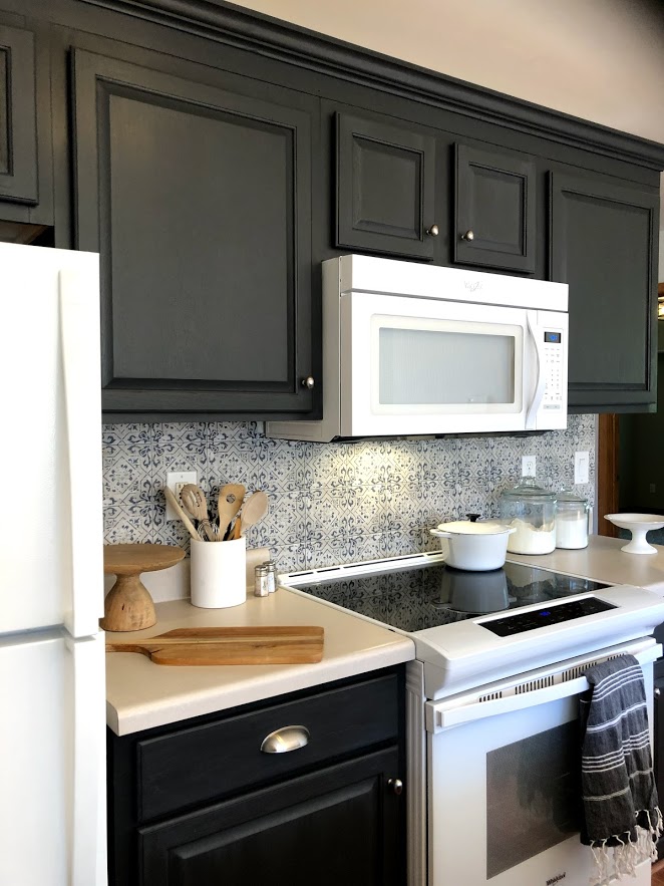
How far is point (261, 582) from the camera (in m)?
1.94
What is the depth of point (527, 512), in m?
2.44
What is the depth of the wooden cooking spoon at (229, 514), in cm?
185.4
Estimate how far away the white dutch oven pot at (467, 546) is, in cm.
220.5
